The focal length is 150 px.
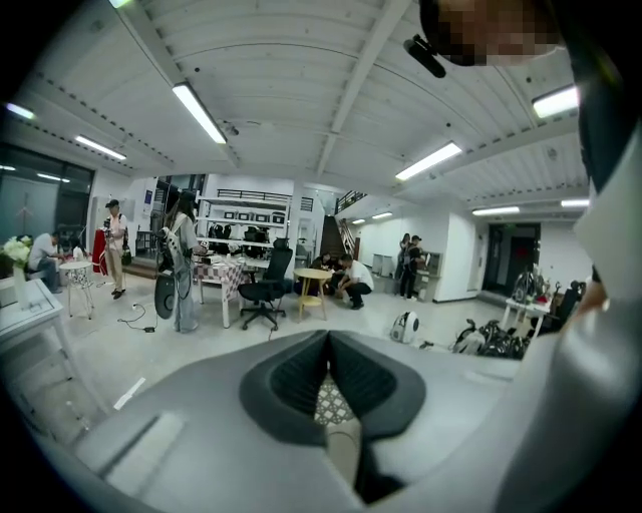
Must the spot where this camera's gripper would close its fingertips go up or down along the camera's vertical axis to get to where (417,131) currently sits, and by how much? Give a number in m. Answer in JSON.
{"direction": "up", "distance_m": 1.794}

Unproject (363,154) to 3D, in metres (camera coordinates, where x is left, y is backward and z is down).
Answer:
(-0.704, -2.415, -1.852)

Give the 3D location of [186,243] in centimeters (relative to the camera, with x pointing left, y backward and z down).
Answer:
(135.4, -116.7, -11.7)

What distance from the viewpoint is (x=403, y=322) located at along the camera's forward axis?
1.746 m

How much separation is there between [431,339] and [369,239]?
14.782ft

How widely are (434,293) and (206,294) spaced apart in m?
5.265

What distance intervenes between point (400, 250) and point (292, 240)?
318.2 centimetres

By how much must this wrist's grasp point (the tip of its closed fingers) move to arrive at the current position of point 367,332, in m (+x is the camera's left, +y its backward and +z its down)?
(-0.590, -1.842, 1.021)

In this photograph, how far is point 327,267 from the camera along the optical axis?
11.275 feet

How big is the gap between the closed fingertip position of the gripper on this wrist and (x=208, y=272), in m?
1.919

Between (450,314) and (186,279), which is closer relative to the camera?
(186,279)

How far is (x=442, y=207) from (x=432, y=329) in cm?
312.2

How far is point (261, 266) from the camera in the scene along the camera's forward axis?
2701 mm

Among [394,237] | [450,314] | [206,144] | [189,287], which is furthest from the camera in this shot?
[394,237]

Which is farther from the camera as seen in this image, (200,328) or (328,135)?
(328,135)

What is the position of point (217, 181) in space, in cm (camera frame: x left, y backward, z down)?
(522.8, -599.3, -360.7)

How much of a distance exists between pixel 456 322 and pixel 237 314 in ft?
12.710

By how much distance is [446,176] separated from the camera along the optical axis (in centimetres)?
242.2

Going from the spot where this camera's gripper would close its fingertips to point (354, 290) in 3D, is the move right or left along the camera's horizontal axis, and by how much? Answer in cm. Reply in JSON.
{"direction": "right", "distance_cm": 52.7}

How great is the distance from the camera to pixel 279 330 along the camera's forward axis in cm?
178.0

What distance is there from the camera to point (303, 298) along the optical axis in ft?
6.918

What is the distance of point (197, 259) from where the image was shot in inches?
61.06

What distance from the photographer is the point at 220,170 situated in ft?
9.412

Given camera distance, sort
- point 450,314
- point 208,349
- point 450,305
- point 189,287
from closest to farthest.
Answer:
point 208,349, point 189,287, point 450,314, point 450,305

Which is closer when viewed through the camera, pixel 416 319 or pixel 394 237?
pixel 416 319

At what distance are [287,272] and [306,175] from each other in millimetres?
2270

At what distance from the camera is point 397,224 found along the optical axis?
4.750 m
